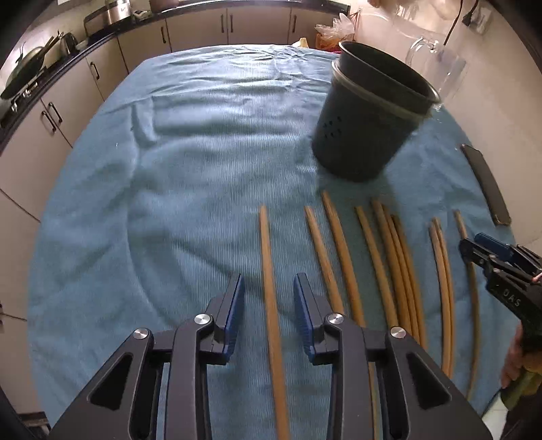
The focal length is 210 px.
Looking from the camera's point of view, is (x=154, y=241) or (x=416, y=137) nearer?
(x=154, y=241)

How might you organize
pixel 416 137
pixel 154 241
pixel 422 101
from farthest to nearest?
pixel 416 137, pixel 154 241, pixel 422 101

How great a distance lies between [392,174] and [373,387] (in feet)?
0.64

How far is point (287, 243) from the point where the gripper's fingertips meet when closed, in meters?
0.03

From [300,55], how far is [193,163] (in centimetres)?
33.0

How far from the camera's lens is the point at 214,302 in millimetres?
96

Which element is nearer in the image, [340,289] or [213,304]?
[213,304]

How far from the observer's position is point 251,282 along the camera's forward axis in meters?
0.13

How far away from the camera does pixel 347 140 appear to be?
0.14m

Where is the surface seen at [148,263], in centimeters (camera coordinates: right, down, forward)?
(-8.7, 2.7, 13.0)

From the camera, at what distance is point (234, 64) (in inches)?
10.31

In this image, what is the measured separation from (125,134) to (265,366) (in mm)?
266

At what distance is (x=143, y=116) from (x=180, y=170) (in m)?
0.12

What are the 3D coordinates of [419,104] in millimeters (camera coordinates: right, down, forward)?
(95, -77, 90)

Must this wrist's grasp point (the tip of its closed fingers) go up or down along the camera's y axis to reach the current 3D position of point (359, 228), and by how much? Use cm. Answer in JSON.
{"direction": "up", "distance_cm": 3.3}

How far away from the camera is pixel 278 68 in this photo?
26.0 centimetres

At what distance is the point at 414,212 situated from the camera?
167 mm

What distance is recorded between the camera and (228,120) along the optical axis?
19.4cm

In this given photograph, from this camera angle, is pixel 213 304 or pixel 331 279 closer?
pixel 213 304

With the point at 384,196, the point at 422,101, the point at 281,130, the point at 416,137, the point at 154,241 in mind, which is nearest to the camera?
the point at 422,101

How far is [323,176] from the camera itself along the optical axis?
0.564 ft

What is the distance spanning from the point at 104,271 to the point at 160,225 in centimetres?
6.2

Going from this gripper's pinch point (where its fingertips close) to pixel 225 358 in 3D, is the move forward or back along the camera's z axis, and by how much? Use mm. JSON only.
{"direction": "back", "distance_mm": 62}

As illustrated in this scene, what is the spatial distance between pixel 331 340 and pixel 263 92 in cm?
26.1

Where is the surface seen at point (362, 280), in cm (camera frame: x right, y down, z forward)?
(6.8, 4.0, 13.7)

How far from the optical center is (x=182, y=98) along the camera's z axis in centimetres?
21.2

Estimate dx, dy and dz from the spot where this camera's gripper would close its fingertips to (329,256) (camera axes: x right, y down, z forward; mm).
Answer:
(43, -13, 13)
